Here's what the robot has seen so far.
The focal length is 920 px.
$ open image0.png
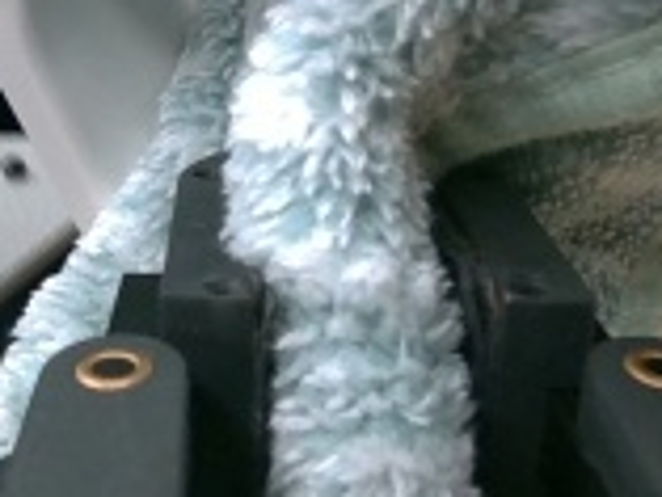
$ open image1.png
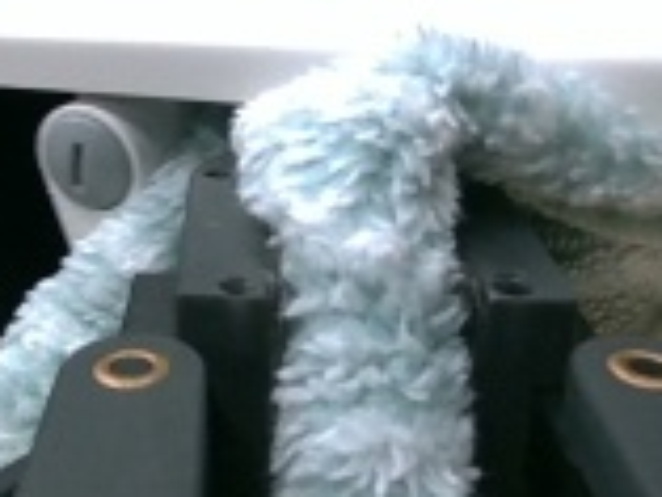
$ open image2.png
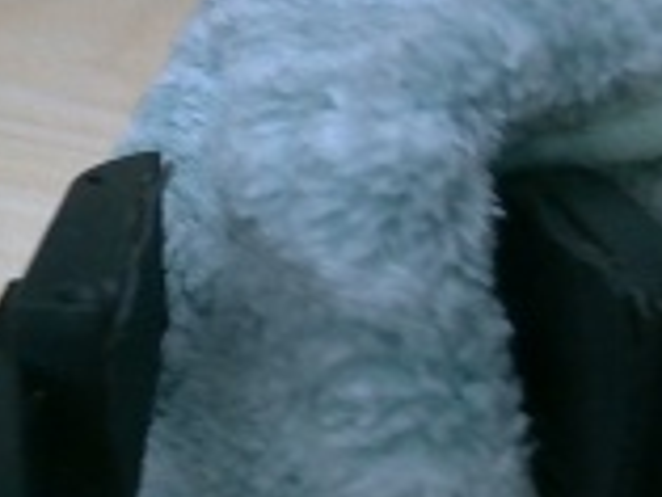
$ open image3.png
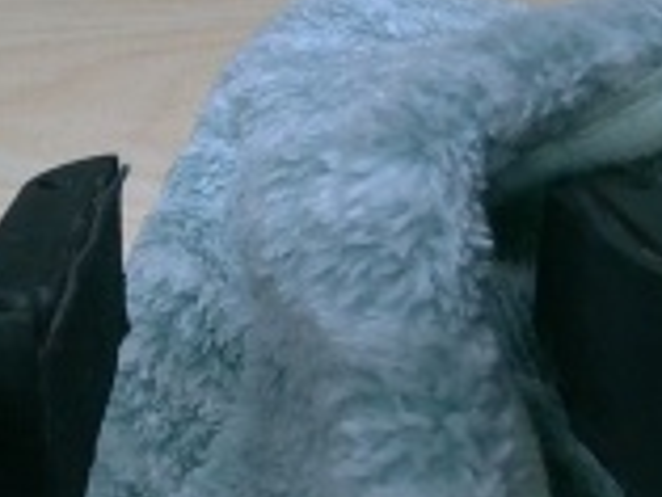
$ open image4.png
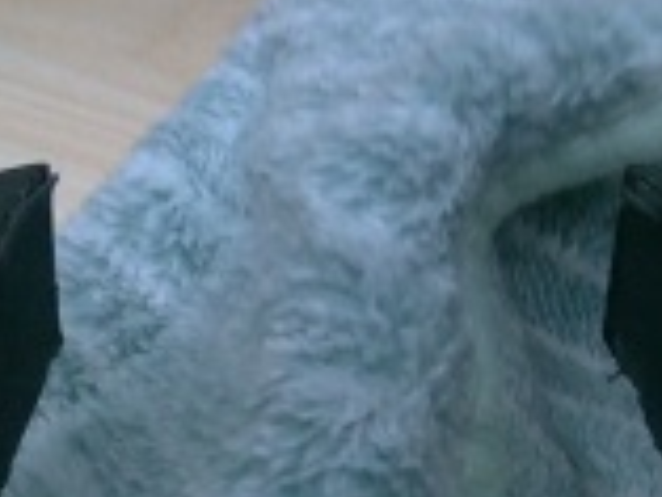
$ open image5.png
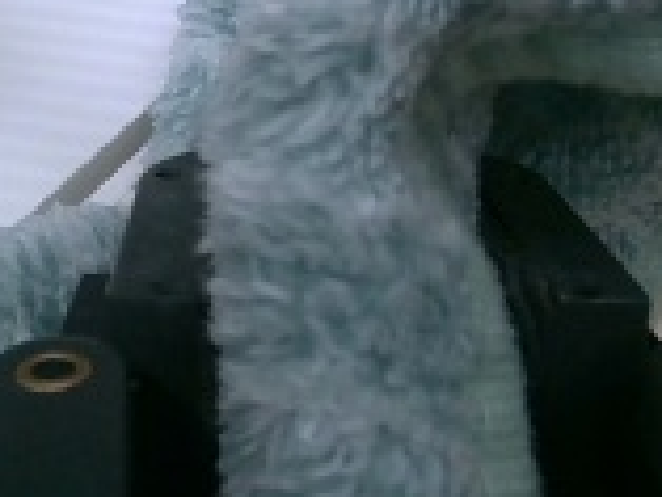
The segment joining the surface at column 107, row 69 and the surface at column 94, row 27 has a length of 0.8 cm.
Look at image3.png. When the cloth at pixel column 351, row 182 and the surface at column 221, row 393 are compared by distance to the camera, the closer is the cloth at pixel column 351, row 182.
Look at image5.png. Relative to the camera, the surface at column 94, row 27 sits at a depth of 12.7 cm.
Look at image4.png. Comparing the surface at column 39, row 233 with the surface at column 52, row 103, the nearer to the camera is the surface at column 39, row 233.
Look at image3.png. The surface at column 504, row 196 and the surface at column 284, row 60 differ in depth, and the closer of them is the surface at column 504, row 196.
